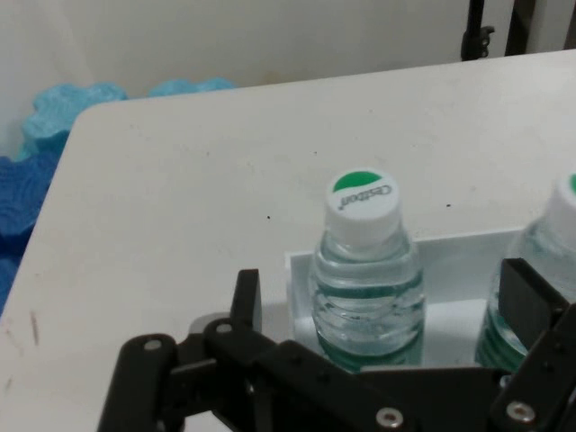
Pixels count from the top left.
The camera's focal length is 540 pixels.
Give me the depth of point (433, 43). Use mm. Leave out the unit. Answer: 1005
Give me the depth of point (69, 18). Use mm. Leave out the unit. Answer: 953
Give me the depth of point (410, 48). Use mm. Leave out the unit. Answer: 1010
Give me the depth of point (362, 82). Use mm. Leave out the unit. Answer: 585
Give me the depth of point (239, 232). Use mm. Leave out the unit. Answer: 459
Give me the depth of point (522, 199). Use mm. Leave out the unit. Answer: 450
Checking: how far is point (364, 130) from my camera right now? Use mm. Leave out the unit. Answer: 531
